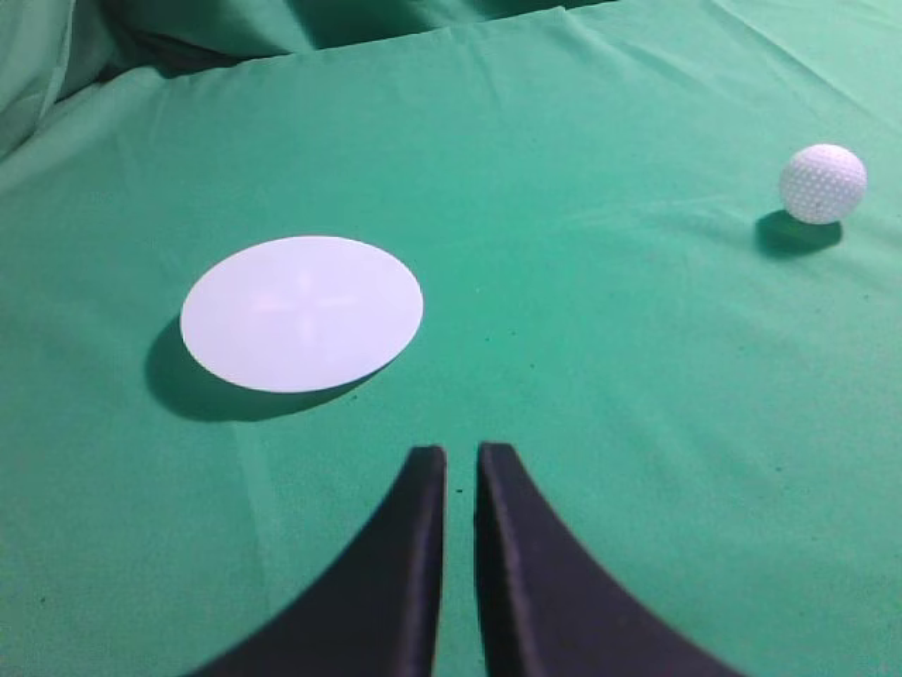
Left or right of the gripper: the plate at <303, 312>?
Going by the photo, left.
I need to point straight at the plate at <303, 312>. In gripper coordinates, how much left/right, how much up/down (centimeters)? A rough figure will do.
Move the gripper 8 centimeters to the left and 5 centimeters down.
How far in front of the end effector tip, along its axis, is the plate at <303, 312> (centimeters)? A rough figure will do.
It's 22 centimeters.
